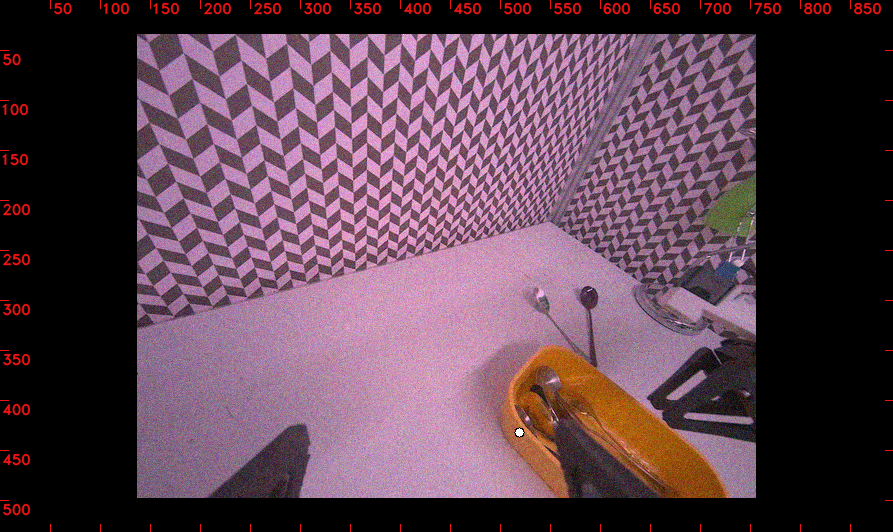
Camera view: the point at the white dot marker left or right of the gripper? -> Right
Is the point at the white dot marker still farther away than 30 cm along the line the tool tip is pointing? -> No
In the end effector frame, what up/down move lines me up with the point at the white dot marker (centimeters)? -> Down: 21.8 cm
